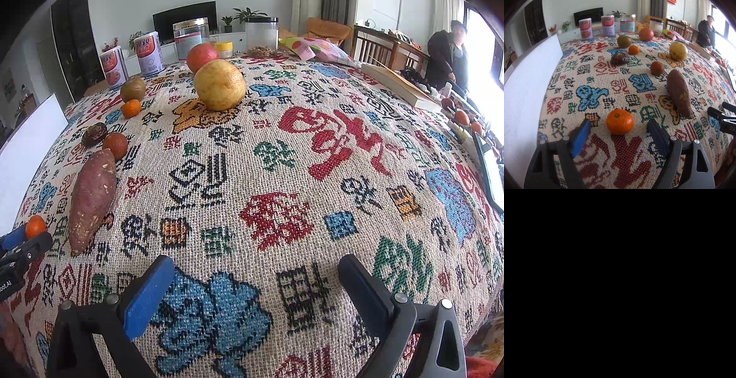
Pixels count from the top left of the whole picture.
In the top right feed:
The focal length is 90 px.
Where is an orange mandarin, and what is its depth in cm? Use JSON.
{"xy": [619, 122], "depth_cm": 9.6}
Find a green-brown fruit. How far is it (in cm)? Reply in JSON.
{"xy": [623, 41], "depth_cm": 24.5}
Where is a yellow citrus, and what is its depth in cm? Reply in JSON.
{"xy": [678, 51], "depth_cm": 19.4}
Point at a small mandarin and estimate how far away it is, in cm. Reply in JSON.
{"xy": [633, 50], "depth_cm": 22.9}
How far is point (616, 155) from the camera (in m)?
0.092
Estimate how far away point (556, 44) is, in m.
0.216
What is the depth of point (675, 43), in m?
0.196
